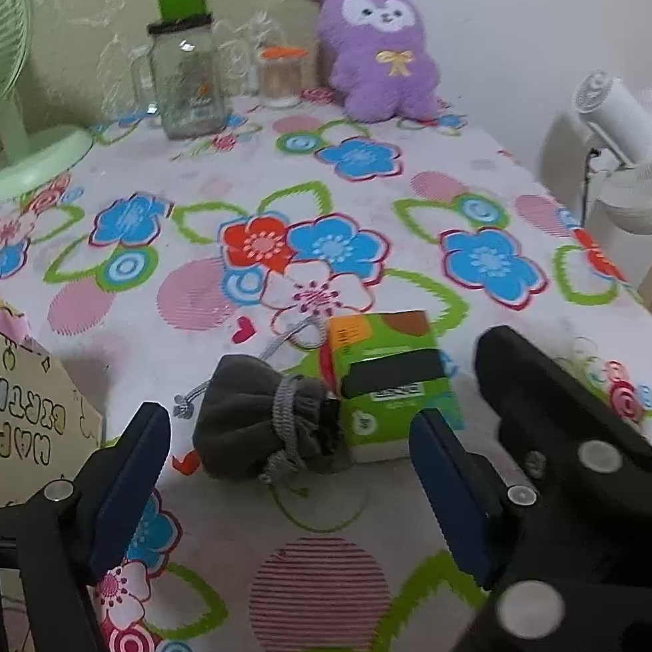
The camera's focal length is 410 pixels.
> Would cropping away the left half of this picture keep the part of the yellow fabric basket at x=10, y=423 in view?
no
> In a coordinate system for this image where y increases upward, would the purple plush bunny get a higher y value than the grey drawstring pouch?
yes
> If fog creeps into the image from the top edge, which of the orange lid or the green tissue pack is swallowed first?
the orange lid
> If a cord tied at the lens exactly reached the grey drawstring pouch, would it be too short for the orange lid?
yes
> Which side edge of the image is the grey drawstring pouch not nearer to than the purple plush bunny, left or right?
right
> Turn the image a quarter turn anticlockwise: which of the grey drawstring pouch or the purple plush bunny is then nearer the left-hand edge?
the purple plush bunny
